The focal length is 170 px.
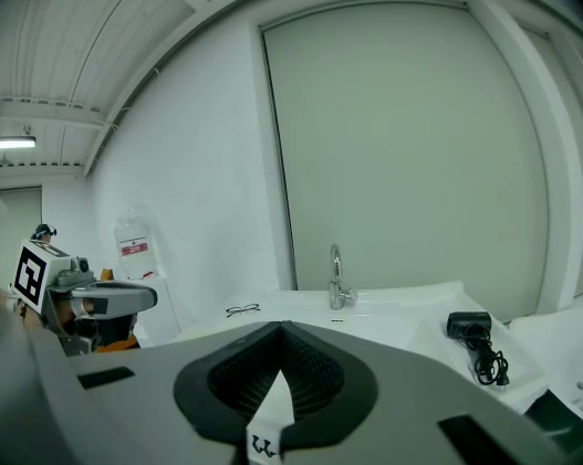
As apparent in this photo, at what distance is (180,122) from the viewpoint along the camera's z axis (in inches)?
33.83

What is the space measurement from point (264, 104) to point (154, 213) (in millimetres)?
1071

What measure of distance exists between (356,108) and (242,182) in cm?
64.8

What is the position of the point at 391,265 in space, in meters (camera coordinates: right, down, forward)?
(0.456, 0.148, 0.695)

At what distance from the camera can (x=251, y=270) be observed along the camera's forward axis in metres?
0.764

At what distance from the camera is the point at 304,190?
2.623 ft

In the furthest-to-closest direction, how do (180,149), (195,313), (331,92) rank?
(195,313) → (180,149) → (331,92)

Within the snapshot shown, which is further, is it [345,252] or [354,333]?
[345,252]

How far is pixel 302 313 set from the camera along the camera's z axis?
1.981 ft

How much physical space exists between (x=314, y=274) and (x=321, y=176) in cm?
48.1

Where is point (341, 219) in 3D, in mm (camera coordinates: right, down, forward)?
(229, -62, 754)

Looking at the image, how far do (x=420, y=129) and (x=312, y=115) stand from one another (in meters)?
0.519

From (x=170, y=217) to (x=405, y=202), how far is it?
1327mm

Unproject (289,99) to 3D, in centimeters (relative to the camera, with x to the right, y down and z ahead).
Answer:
(-0.7, -71.7, 77.5)

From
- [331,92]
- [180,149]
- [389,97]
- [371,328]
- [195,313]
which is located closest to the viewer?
[371,328]

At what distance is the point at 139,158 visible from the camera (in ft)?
3.575

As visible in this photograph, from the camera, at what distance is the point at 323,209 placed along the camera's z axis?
30.64 inches

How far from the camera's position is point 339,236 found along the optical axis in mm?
765

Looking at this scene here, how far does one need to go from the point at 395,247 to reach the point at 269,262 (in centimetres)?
57.0

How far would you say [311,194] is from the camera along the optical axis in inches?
31.12

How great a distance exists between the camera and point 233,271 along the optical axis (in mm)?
803

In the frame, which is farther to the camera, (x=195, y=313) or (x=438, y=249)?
(x=195, y=313)
